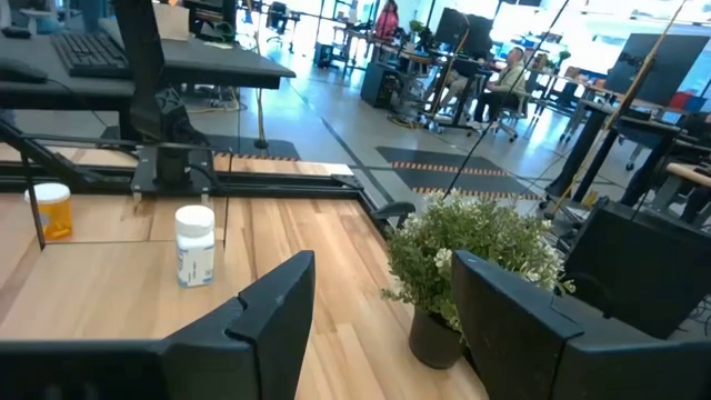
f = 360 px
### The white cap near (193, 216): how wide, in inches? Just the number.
1.5

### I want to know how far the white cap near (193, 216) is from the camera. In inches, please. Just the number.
15.5

